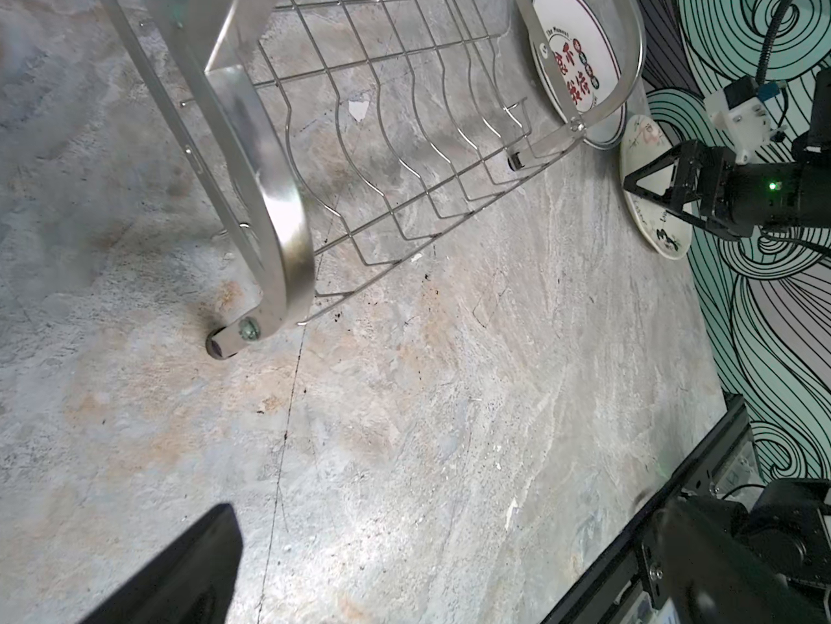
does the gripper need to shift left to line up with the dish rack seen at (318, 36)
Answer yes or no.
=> yes
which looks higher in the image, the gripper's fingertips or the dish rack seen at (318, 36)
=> the dish rack seen at (318, 36)
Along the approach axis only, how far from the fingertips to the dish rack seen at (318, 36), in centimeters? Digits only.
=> 29.4
